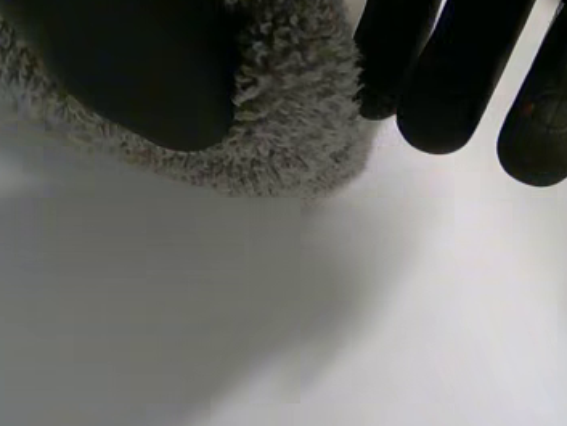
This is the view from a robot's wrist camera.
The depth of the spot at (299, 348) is 18 cm.
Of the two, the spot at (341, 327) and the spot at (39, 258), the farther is the spot at (341, 327).
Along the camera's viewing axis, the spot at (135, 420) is 14 cm out.
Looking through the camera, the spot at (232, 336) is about 17 cm away.
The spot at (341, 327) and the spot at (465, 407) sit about 5 cm from each other.
